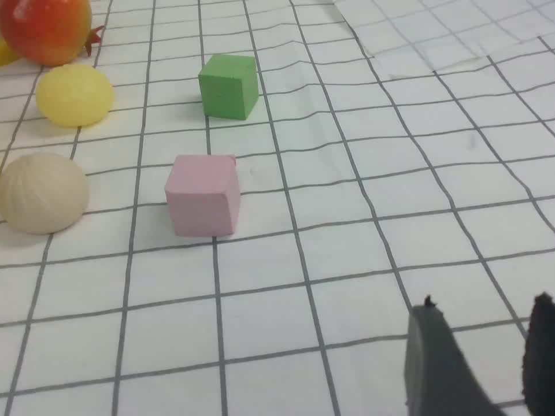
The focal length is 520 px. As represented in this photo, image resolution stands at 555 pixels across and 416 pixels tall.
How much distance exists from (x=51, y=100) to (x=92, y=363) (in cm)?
21.3

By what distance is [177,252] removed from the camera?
29.6 centimetres

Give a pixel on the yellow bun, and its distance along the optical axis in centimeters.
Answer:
(74,95), 37.7 centimeters

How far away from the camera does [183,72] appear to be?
45.1 cm

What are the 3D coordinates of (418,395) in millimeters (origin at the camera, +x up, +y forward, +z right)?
(-30, 84, 23)

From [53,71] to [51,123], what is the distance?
40mm

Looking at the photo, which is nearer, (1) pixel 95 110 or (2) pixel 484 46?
(1) pixel 95 110

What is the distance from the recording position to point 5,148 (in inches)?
15.06

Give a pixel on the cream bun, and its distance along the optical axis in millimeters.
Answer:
(41,192), 294 millimeters

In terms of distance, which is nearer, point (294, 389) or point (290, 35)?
point (294, 389)

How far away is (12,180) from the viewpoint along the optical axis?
0.30m

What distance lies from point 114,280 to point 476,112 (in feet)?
0.89

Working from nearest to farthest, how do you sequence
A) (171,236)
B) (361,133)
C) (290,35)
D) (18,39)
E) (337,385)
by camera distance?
(337,385) → (171,236) → (361,133) → (18,39) → (290,35)

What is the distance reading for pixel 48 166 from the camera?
30.1cm

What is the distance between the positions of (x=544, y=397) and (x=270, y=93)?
34.7cm

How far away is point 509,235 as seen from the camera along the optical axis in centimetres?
28.6

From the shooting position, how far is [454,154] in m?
0.34

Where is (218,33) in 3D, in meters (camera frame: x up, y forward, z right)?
(0.166, 0.503, -0.056)

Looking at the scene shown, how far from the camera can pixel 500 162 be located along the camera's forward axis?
0.33m
